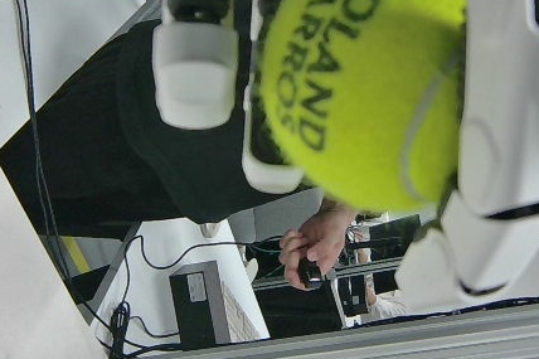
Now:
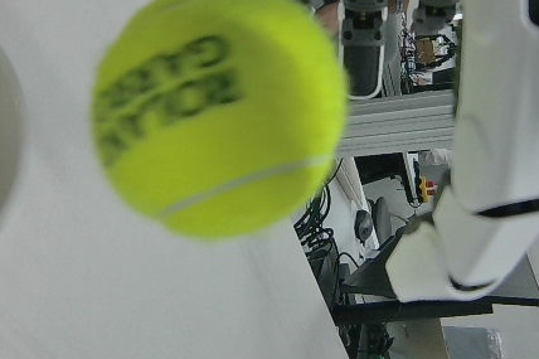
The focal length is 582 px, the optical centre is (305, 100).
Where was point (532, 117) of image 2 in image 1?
moved
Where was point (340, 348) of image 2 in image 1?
out of view
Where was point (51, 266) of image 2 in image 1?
out of view
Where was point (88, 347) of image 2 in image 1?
out of view
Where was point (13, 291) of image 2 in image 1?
out of view
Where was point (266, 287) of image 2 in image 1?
out of view
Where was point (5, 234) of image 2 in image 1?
out of view
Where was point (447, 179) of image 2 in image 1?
on the gripper
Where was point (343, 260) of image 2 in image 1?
out of view
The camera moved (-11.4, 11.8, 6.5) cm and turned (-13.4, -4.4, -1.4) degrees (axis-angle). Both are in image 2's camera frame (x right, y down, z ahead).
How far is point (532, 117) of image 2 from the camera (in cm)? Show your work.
Same point in image 1: it moved, so can't triangulate
Depth: about 8.4 cm
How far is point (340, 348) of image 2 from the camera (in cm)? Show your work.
Same point in image 1: out of view, so can't triangulate
Depth: about 99.0 cm
